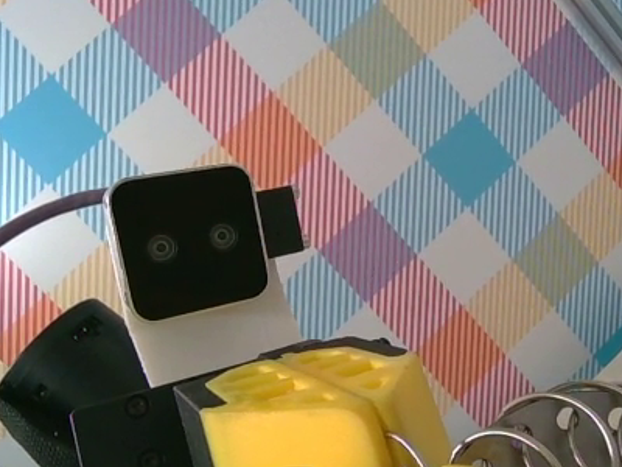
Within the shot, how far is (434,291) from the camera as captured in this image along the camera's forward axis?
751 mm

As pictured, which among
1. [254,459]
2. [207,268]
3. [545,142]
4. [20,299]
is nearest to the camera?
[254,459]

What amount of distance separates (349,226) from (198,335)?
1.857 feet

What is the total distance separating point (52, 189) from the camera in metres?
0.720

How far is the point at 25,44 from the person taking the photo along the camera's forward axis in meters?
0.720

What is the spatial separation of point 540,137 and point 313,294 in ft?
1.156

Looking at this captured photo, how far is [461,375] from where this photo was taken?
754 mm

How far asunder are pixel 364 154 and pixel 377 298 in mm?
175

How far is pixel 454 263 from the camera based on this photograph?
0.754m

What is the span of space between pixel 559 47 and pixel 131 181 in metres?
0.735

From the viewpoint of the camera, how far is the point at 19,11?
0.720 m

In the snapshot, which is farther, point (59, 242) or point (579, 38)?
point (579, 38)

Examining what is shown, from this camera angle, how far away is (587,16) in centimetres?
75.6

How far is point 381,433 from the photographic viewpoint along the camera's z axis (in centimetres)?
10.3

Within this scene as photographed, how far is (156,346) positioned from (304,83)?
0.602 m

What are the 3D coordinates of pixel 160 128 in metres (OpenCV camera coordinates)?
(-0.171, -0.120, 0.730)

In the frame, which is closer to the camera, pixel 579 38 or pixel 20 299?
pixel 20 299

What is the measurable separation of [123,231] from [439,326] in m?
0.627

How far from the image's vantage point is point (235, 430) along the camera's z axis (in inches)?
4.57

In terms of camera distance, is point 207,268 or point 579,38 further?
point 579,38

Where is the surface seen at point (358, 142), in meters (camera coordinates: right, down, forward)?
(0.059, -0.110, 0.747)

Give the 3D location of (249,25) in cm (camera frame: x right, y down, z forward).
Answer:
(-7.0, -24.3, 74.0)

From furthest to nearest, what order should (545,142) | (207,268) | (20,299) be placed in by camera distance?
(545,142), (20,299), (207,268)
